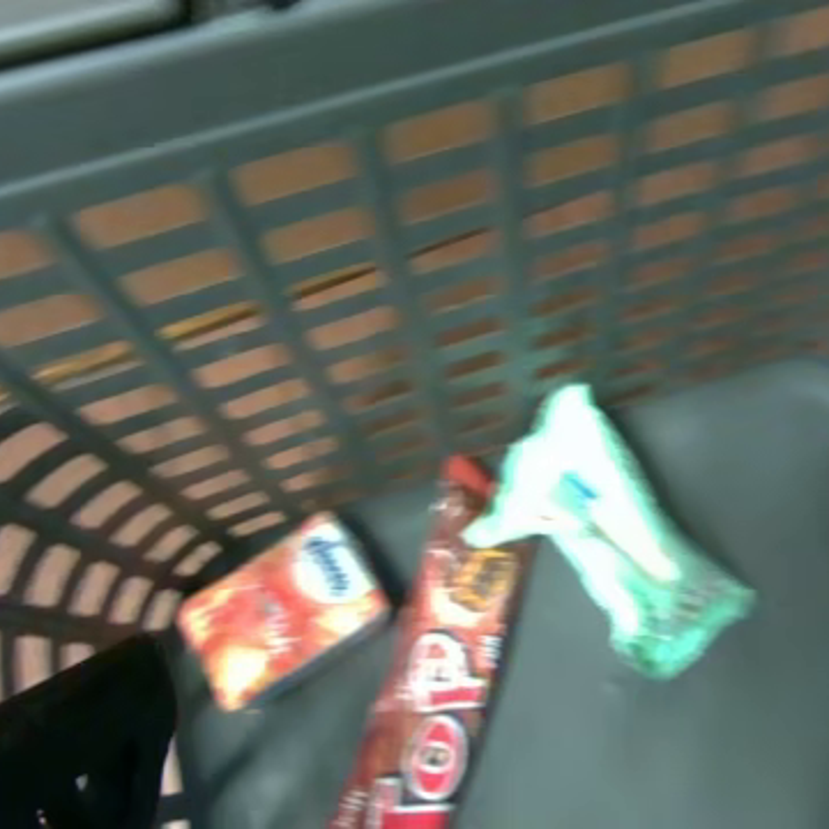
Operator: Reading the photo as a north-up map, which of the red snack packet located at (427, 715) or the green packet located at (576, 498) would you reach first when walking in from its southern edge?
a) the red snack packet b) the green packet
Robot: a)
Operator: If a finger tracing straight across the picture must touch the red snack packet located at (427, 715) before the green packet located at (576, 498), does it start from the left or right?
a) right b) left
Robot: b)
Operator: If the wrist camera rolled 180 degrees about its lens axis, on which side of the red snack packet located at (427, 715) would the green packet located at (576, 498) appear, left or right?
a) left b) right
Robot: a)
